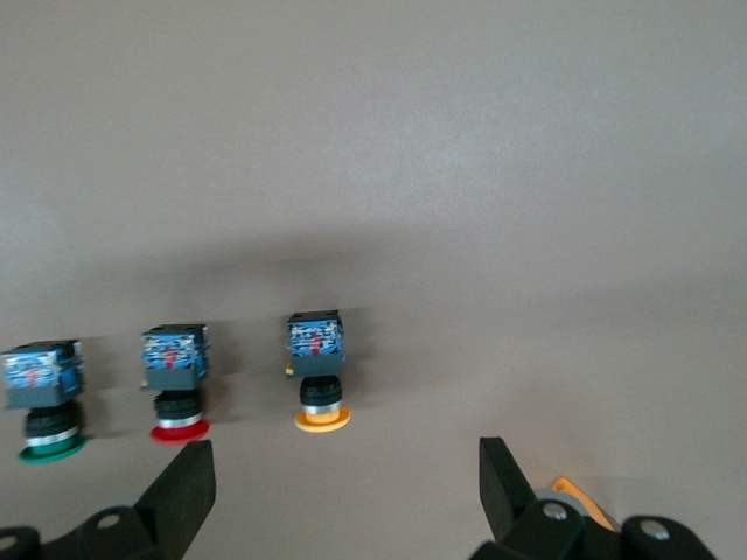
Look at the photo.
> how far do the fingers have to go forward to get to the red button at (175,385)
Around 5.4 inches to go.
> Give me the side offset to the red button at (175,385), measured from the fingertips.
It comes to 4.8 inches to the left.
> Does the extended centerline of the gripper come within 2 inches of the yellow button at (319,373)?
Yes.
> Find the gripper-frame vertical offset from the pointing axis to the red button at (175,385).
Move 1.0 inches down.
